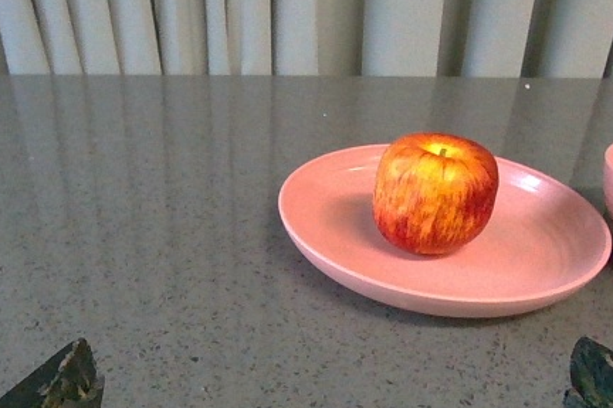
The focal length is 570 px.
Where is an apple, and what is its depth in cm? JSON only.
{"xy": [437, 177], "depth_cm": 30.1}
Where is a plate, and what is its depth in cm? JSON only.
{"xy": [545, 241], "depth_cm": 35.2}
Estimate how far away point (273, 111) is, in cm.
60.2
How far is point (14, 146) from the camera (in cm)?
50.6
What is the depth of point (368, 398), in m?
0.24
